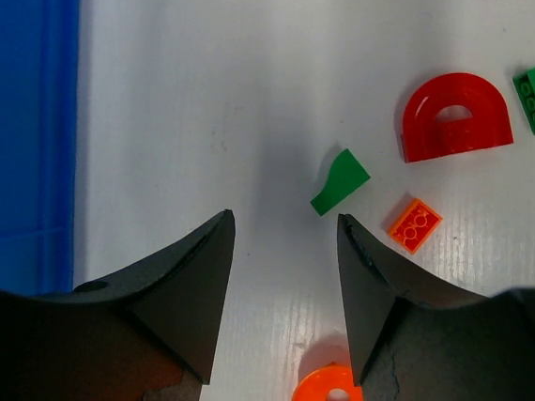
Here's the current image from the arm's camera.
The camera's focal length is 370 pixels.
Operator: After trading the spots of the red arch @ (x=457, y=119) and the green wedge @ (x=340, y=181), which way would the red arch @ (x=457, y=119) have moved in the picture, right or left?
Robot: Left.
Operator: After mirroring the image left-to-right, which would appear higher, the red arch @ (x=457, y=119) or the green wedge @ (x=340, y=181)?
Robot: The red arch.
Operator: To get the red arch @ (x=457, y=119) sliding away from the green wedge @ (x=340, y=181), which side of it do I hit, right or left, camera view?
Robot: Left.
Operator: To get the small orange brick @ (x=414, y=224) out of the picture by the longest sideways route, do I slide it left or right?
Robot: Left.
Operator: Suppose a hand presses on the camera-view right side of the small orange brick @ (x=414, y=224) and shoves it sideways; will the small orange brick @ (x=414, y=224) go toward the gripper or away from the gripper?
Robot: Toward the gripper.
